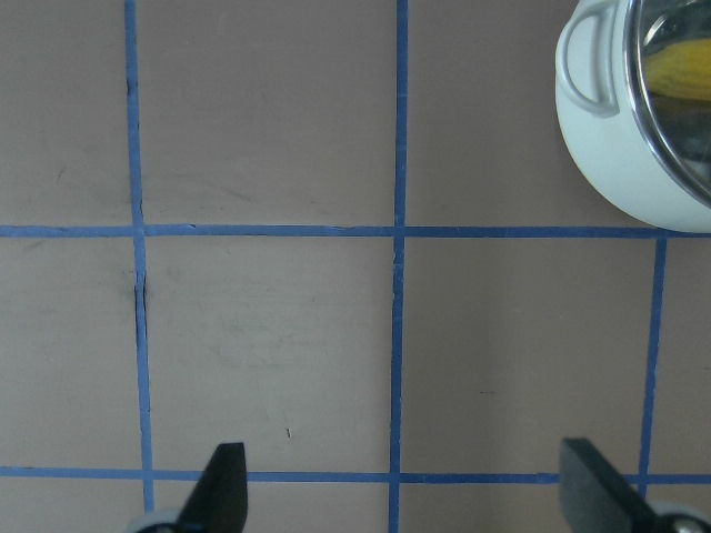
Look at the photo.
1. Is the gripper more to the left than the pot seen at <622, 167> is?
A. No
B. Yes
B
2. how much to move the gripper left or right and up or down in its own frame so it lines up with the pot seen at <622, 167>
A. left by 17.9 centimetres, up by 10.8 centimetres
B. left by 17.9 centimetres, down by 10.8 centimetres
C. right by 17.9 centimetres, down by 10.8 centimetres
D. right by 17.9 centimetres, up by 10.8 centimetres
D
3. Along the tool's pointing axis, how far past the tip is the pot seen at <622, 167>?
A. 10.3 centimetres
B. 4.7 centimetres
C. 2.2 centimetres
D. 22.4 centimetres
D
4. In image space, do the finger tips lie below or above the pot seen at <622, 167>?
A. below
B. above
A
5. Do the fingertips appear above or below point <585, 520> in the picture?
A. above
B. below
A
